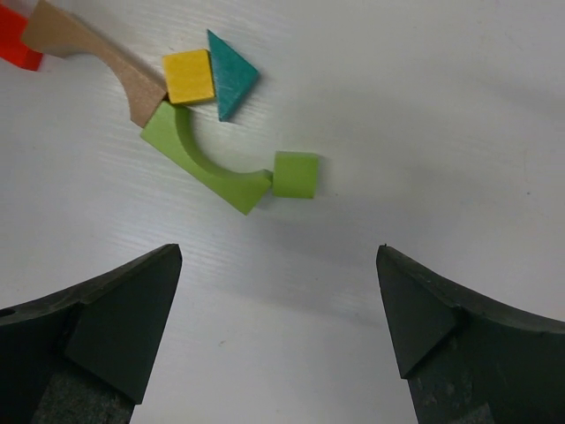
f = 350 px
Input: Shifting the yellow cube at (187, 68) which way, right or left in the camera view, would widen the horizontal gap between it and the small green cube at (295, 176)? Return JSON.
Output: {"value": "left"}
Input: If you slide a card upward over the picture from the bottom, which of the small green cube at (295, 176) or the teal triangle disappears later? Return JSON.
Output: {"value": "the teal triangle"}
Input: Looking from the camera, should the label 'the small green cube at (295, 176) is on the left of the yellow cube at (187, 68)' be rejected? Return JSON.
Output: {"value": "yes"}
Input: When handing tools across in bottom-to-top image order, which of the teal triangle or the small green cube at (295, 176) passes over first? Return JSON.
Output: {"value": "the small green cube"}
